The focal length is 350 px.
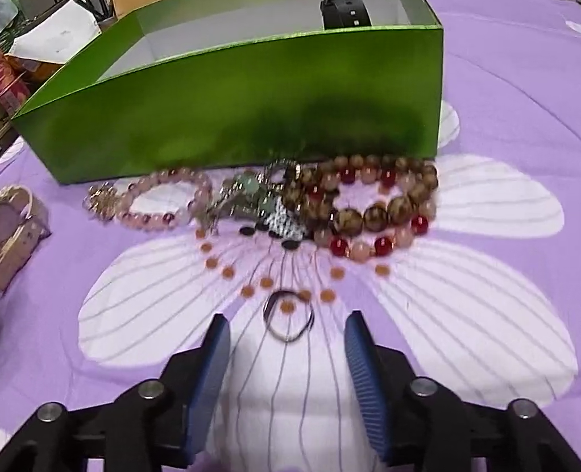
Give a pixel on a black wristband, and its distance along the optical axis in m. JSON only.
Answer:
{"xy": [345, 9], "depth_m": 0.179}

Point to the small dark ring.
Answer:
(289,315)

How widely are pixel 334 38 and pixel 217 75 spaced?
0.057 m

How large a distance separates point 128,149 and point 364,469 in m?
0.206

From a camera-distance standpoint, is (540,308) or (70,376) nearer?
(540,308)

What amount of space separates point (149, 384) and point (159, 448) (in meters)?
0.019

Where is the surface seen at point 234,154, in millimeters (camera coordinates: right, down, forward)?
(-31, -46, 190)

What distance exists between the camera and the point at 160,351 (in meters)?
0.139

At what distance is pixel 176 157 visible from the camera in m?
0.198

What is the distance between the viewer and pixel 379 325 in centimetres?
12.8

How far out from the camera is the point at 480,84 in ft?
0.683

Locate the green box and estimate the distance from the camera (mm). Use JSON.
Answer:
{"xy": [236, 120], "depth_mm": 170}

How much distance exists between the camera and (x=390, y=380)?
0.269 ft

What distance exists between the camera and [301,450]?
0.105 metres

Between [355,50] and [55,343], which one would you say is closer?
[355,50]

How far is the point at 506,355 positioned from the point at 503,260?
42 mm

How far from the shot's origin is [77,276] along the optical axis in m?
0.176

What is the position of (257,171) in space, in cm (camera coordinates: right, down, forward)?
(-1.9, -3.6, 19.5)

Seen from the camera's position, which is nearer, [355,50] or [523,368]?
[523,368]

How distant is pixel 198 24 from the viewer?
0.307 metres
